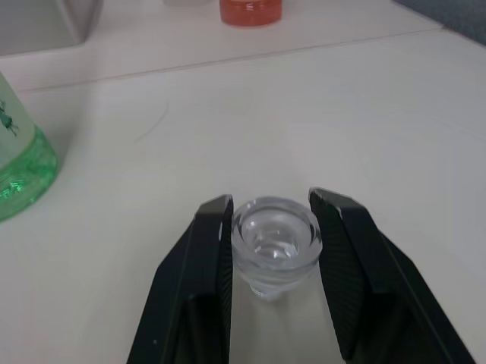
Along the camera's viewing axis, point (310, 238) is 8.4 centimetres out.
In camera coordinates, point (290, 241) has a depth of 8.8 centimetres.
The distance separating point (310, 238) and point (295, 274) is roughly 1.1 centimetres.
